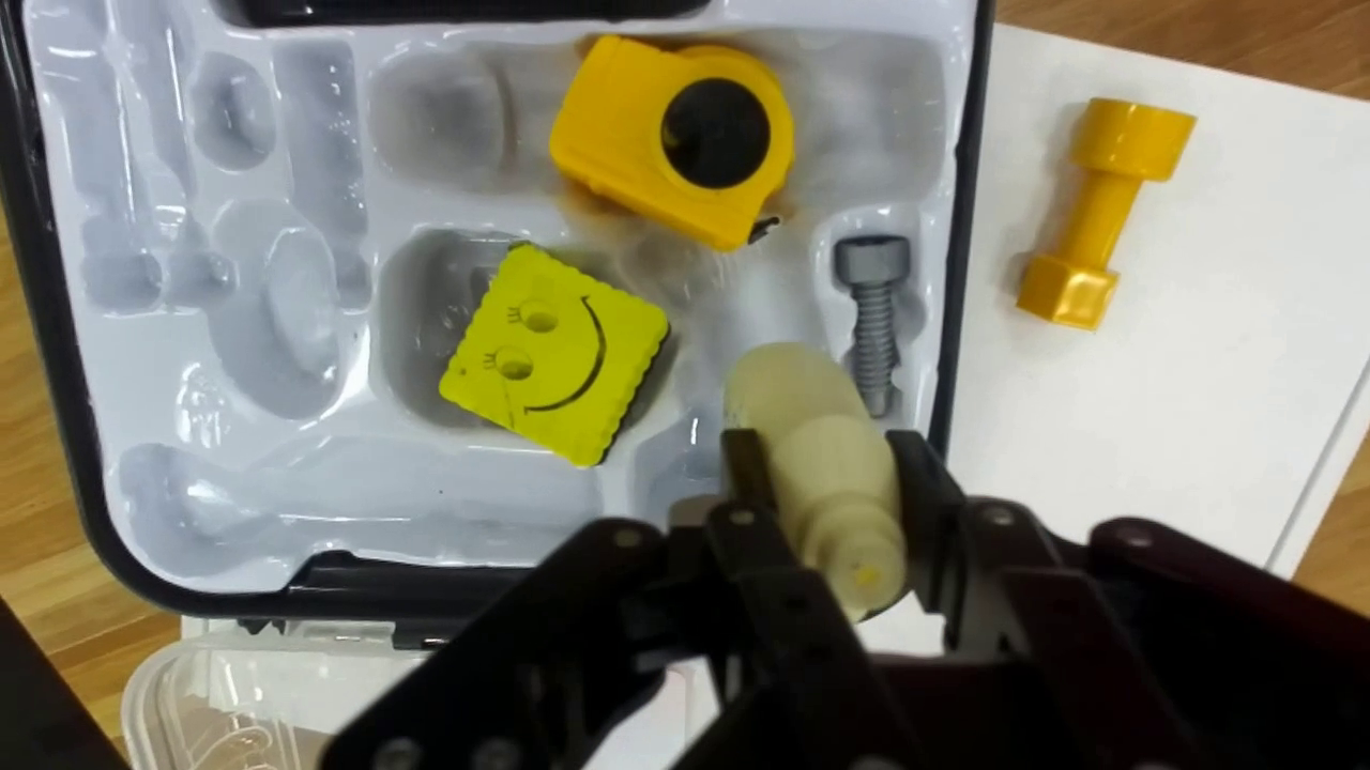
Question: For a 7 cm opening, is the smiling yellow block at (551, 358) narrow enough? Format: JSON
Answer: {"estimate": true}

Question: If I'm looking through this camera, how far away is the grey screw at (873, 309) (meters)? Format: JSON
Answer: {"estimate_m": 0.221}

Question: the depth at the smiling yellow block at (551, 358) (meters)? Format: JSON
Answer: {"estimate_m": 0.219}

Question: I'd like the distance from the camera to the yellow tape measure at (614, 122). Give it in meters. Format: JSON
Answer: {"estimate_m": 0.213}

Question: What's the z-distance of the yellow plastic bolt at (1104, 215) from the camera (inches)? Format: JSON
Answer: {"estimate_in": 9.5}

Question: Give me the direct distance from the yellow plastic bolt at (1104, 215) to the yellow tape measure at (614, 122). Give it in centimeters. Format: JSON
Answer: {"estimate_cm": 15.2}

